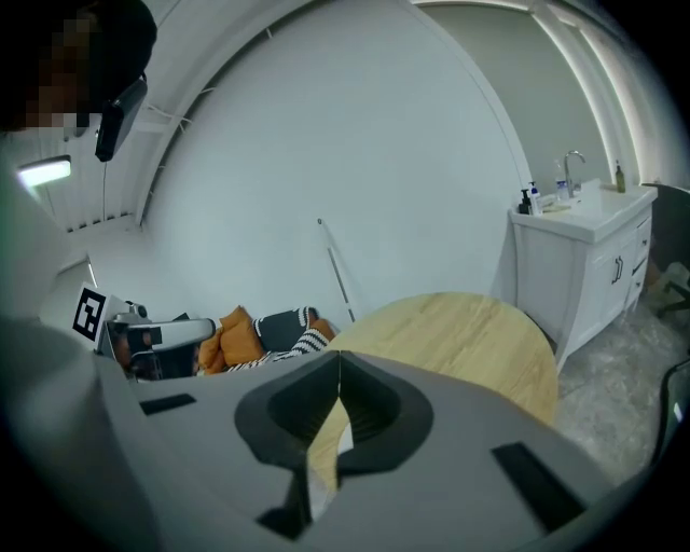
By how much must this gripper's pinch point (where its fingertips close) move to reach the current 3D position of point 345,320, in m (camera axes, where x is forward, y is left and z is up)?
(1.010, -0.017, -0.281)

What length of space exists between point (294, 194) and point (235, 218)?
536 millimetres

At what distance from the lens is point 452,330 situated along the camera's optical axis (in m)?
0.354

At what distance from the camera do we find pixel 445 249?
793 millimetres

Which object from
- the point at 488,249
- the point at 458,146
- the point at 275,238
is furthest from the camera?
the point at 275,238

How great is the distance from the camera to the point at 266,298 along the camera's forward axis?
47.73 inches

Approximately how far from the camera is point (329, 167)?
78.9 cm

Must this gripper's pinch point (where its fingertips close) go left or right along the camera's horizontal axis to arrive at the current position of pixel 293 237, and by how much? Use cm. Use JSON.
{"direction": "left", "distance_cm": 30.9}

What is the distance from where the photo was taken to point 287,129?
74.8 cm

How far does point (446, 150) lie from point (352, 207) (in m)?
0.581

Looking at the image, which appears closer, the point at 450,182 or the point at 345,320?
the point at 450,182

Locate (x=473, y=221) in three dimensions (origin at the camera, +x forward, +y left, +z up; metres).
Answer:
(0.703, -0.682, 0.273)

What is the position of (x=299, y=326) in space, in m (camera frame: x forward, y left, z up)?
(1.113, 0.322, -0.379)

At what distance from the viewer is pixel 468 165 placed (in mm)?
612

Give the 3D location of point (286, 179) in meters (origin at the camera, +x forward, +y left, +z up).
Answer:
(0.863, 0.345, 0.561)

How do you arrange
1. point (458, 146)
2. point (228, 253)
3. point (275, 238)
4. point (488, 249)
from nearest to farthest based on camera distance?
point (458, 146) → point (488, 249) → point (275, 238) → point (228, 253)

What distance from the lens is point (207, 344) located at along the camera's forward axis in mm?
1161

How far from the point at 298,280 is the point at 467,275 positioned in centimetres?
106.4

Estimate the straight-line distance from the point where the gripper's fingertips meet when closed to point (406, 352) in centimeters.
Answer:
33.8

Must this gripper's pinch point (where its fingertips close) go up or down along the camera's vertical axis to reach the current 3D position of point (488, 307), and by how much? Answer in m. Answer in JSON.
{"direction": "down", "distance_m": 0.040}

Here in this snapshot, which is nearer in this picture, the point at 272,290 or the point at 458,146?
the point at 458,146

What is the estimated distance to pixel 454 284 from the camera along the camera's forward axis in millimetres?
843

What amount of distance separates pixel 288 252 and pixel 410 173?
2.794 feet

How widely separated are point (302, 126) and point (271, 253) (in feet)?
2.703

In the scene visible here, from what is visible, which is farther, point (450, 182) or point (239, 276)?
point (239, 276)

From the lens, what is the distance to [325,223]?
35.74 inches

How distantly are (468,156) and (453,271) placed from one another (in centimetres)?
61.8
